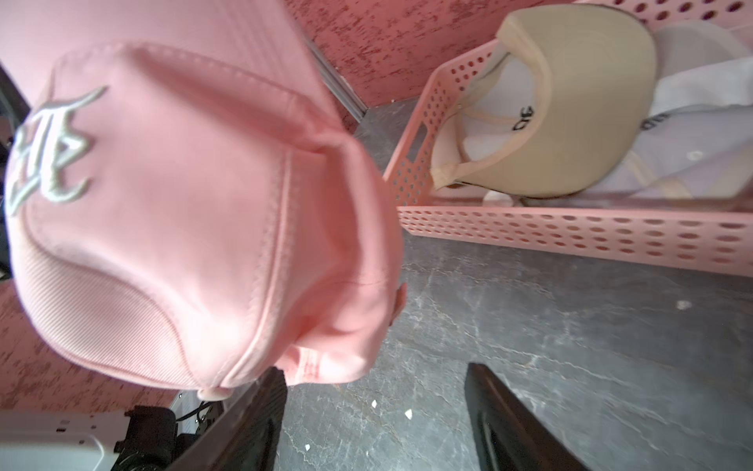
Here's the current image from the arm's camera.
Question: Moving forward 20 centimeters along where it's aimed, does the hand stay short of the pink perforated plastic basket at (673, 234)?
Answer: No

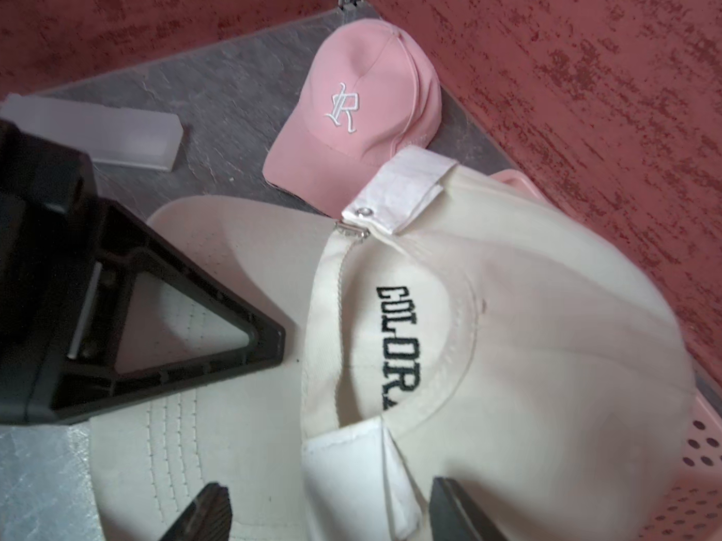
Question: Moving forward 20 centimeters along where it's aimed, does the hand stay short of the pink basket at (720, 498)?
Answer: No

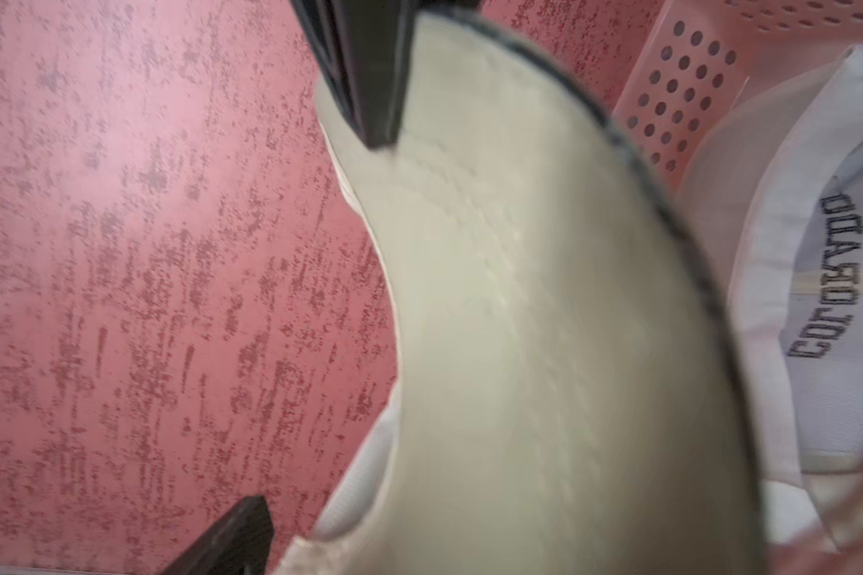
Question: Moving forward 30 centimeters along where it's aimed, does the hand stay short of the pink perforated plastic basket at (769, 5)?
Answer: No

